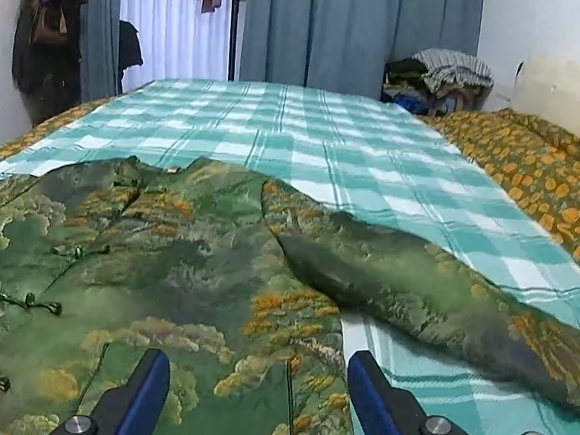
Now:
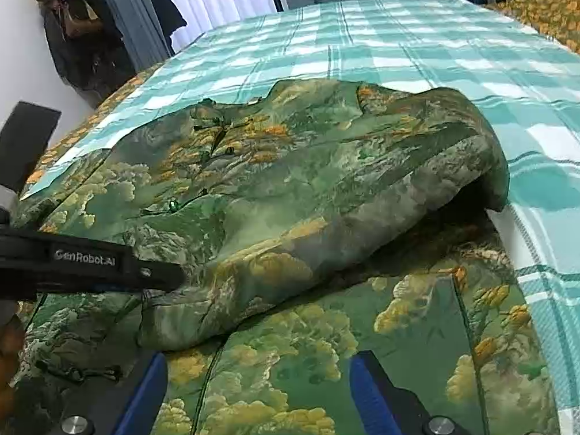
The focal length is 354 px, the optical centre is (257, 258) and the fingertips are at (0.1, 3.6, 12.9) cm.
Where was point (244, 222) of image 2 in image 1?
[134, 285]
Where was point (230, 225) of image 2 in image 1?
[121, 284]
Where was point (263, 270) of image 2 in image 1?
[140, 327]
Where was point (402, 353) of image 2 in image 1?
[232, 413]
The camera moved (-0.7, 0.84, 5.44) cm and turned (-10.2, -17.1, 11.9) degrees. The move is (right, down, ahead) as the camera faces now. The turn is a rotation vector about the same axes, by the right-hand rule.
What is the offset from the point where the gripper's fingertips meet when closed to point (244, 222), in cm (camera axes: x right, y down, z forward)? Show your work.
Same point in image 1: (134, 285)
Lens distortion: too large to triangulate
Depth ≈ 24.8 cm
Right of the camera = (x - centre x) × depth / focal length = (244 - 257) × 24.8 / 354 = -0.9 cm
Down from the camera = (y - centre y) × depth / focal length = (222 - 258) × 24.8 / 354 = -2.5 cm
Offset = (right, down, depth) - fingertips = (-0.9, -2.5, 24.8) - (0.1, 3.6, 12.9) = (-1.0, -6.1, 11.9) cm
Would closing now pinch that exact spot? no
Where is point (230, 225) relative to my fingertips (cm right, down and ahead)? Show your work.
Same point in image 1: (121, 284)
Lens distortion: too large to triangulate
Depth ≈ 25.6 cm
Right of the camera = (x - centre x) × depth / focal length = (230 - 257) × 25.6 / 354 = -2.0 cm
Down from the camera = (y - centre y) × depth / focal length = (225 - 258) × 25.6 / 354 = -2.4 cm
Offset = (right, down, depth) - fingertips = (-2.0, -2.4, 25.6) - (0.1, 3.6, 12.9) = (-2.1, -6.0, 12.7) cm
Would closing now pinch that exact spot? no
